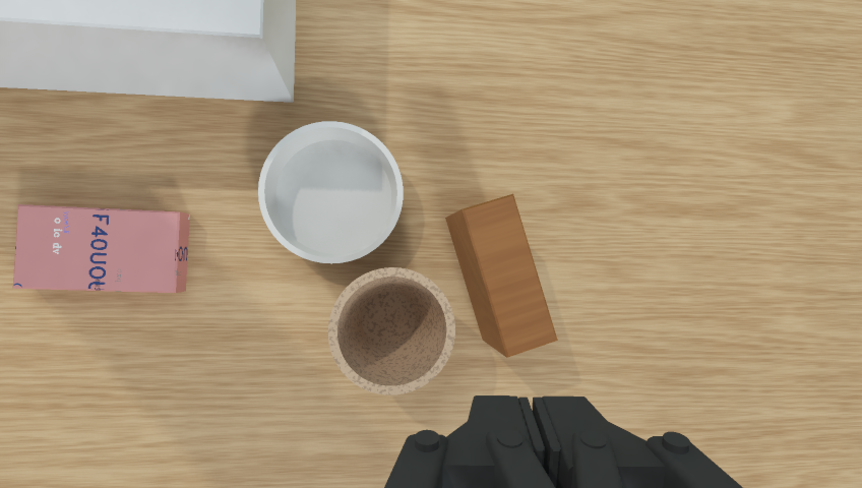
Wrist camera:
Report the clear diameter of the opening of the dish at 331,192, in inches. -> 2.3
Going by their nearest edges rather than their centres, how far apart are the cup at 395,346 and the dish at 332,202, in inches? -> 0.4
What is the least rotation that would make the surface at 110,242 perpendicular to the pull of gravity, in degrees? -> 0
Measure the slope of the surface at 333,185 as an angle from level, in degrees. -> 0
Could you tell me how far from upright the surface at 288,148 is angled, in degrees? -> 6
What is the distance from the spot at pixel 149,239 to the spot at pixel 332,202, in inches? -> 3.2
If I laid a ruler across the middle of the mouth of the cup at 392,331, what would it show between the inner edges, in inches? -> 1.7
